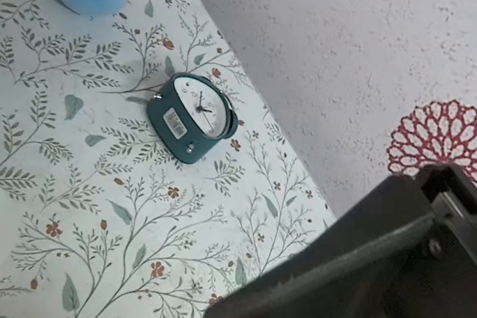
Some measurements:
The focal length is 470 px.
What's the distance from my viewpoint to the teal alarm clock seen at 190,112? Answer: around 51.3 cm
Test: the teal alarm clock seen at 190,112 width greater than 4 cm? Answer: yes
